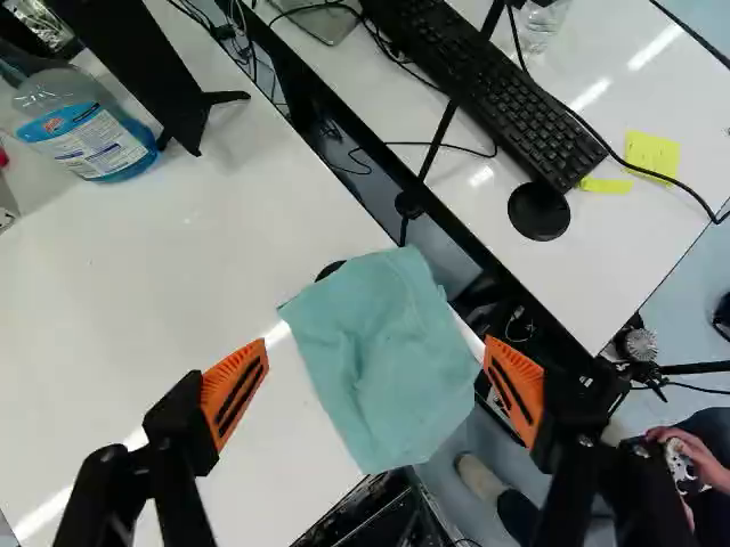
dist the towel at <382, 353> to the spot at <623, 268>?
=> 36 centimeters
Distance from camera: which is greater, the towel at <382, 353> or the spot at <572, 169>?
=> The spot at <572, 169>
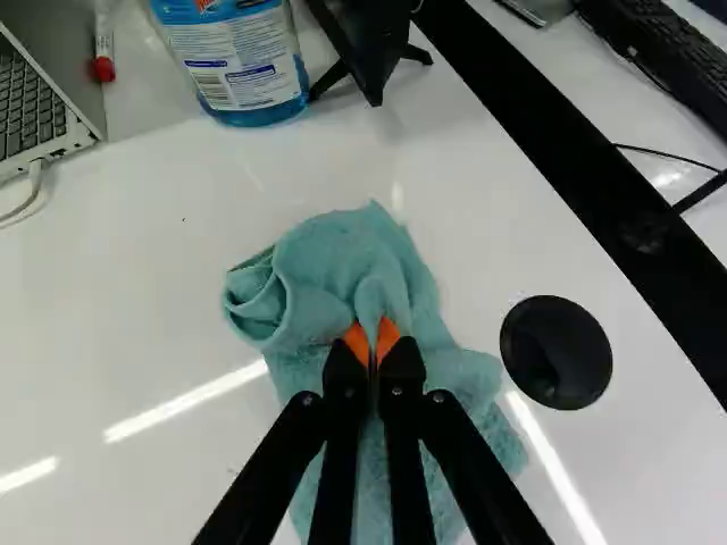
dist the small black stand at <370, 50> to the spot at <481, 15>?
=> 26 centimeters
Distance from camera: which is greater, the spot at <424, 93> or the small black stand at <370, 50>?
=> The spot at <424, 93>
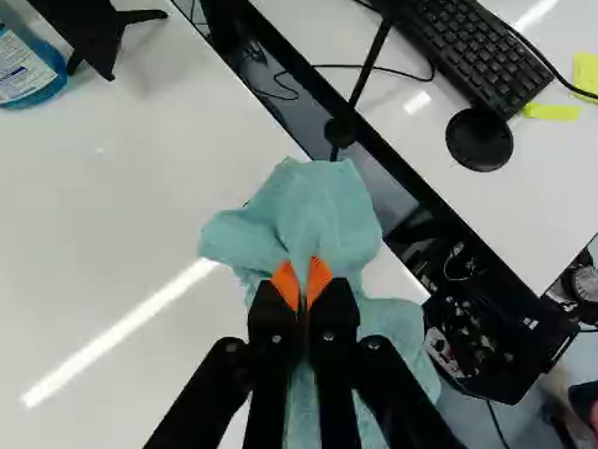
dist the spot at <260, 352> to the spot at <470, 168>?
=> 37 centimeters
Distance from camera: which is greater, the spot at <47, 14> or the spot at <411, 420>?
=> The spot at <47, 14>
